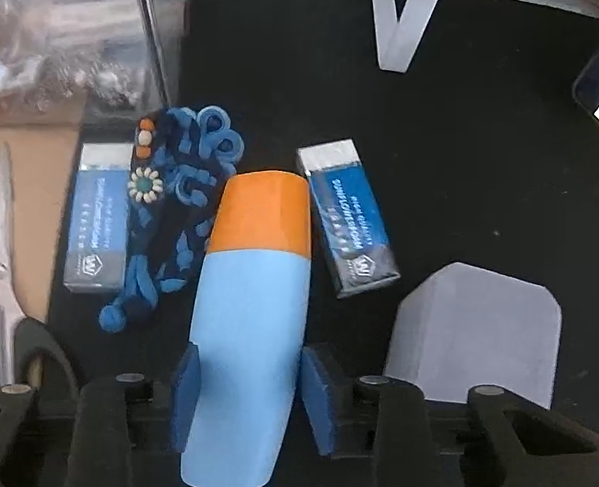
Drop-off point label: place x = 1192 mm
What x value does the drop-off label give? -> The label gives an x value of 1192 mm.
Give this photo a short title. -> Gripper around an orange-capped blue bottle
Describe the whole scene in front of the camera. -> A light blue bottle-shaped object with an orange cap lies between two dark gripper fingers with blue pads, on a black surface. Around it are two blue and white wrapped erasers, a dark blue braided cord with beads and a flower, and a grey block-like object. Part of a pair of scissors and a clear plastic package show at the left, and a white V-shaped piece is at the top.
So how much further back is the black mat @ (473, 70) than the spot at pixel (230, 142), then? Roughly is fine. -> 4 cm
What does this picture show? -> It shows a gripper reaching around a light blue object with an orange cap, with erasers, a blue beaded cord and other small items on a black surface.
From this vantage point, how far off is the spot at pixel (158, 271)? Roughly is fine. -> 19 cm
